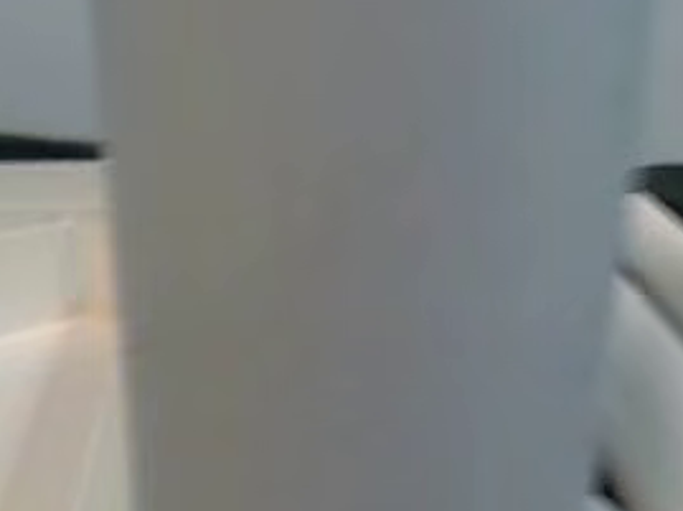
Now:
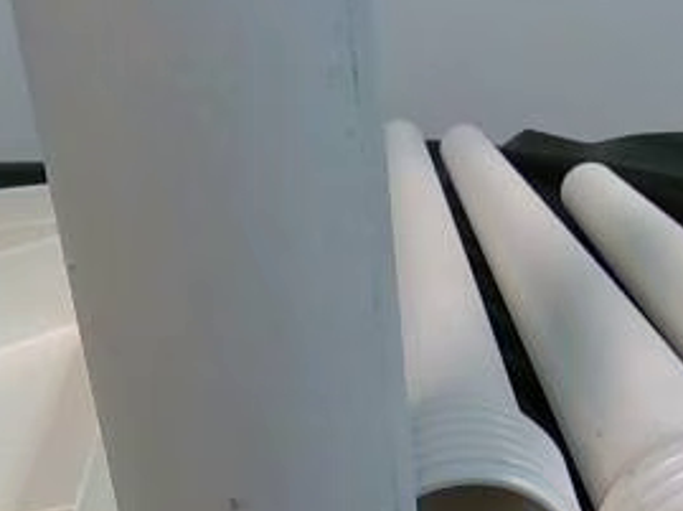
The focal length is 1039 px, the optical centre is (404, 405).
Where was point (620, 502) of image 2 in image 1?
out of view
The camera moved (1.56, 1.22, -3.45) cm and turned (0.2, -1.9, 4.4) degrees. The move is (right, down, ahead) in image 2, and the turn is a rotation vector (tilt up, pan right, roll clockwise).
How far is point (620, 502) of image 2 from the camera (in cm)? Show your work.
Same point in image 1: out of view, so can't triangulate
Depth by eye ≈ 17.9 cm
